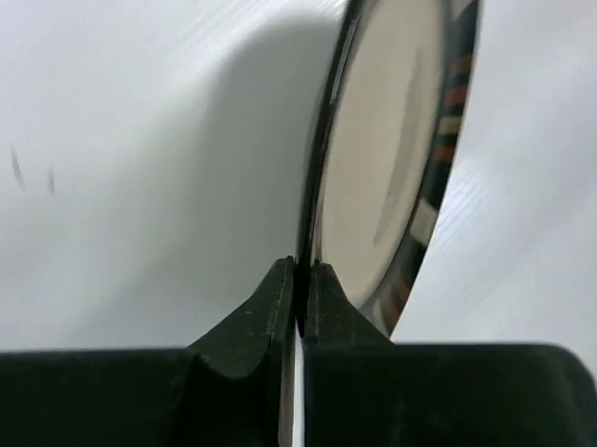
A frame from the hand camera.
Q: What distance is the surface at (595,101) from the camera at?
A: 33.3 cm.
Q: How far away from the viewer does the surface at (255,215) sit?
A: 27.4 cm.
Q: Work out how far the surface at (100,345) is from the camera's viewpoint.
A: 26.0 cm.
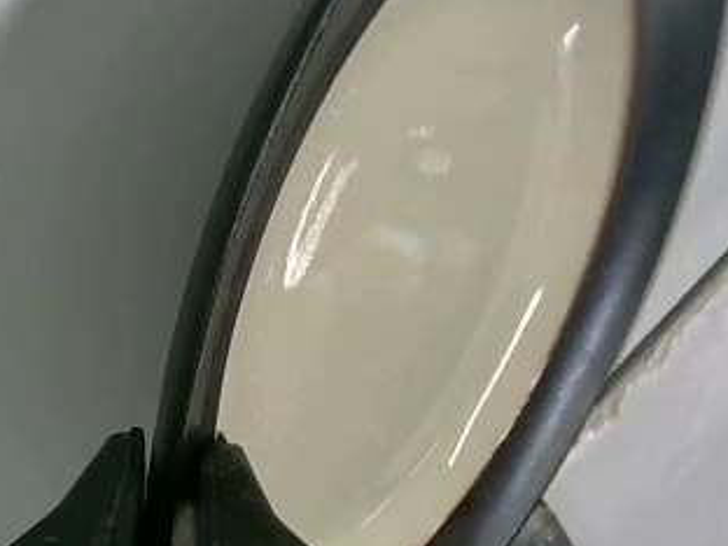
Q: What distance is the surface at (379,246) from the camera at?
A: 19.3 cm.
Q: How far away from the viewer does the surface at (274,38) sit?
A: 19.4 cm.
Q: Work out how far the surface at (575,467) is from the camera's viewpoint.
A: 34.6 cm.
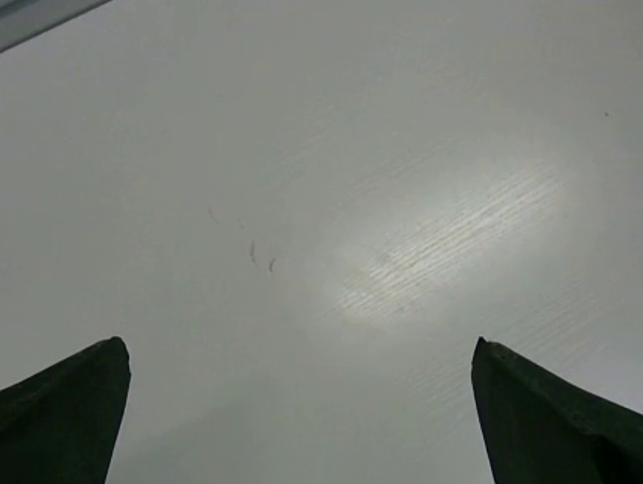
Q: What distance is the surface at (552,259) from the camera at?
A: 45.4 cm.
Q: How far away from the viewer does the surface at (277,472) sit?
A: 40.4 cm.
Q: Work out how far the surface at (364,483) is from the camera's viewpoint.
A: 41.0 cm.
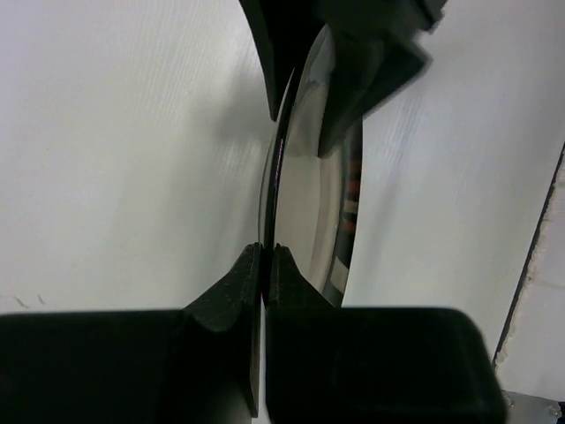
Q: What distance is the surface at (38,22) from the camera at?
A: 29.1 cm.
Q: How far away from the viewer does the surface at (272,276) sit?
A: 10.9 cm.
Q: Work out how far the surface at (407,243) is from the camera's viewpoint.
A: 35.2 cm.
